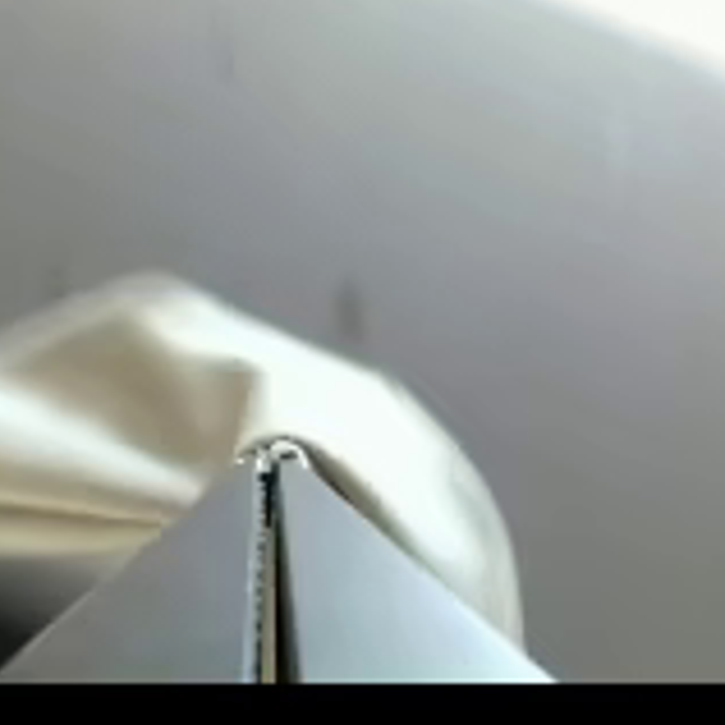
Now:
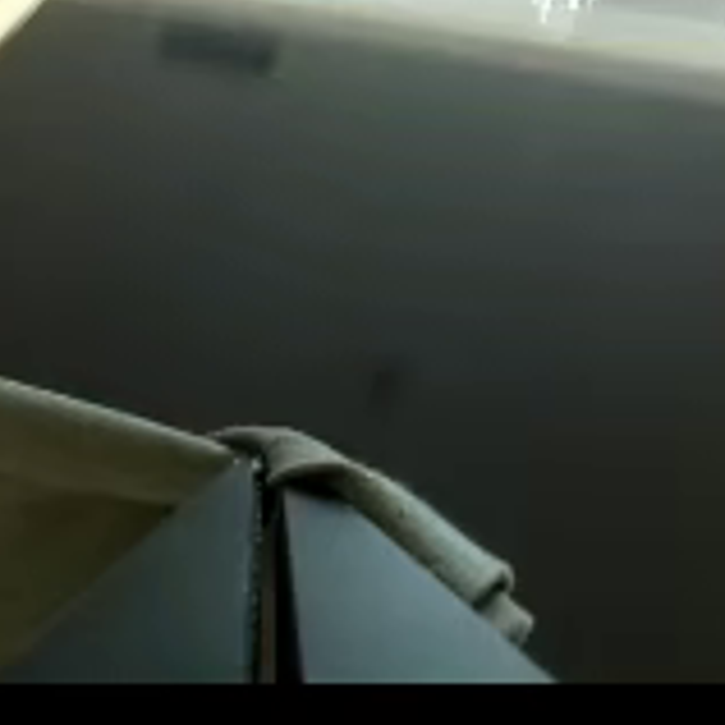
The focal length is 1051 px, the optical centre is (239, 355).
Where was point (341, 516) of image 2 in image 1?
on the gripper
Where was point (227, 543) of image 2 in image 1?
on the gripper
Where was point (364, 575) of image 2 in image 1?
on the gripper
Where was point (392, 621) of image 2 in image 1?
on the gripper
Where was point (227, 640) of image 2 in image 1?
on the gripper
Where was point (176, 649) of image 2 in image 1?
on the gripper
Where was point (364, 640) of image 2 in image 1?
on the gripper
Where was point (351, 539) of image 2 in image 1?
on the gripper
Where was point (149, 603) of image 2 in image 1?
on the gripper
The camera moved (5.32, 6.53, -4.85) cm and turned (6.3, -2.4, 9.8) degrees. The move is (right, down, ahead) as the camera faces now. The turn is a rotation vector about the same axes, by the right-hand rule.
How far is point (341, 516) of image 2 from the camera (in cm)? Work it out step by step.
Same point in image 1: it moves with the camera, so can't triangulate
Estimated depth ≈ 13.9 cm
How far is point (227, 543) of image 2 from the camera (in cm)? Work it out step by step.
Same point in image 1: it moves with the camera, so can't triangulate
Estimated depth ≈ 13.0 cm
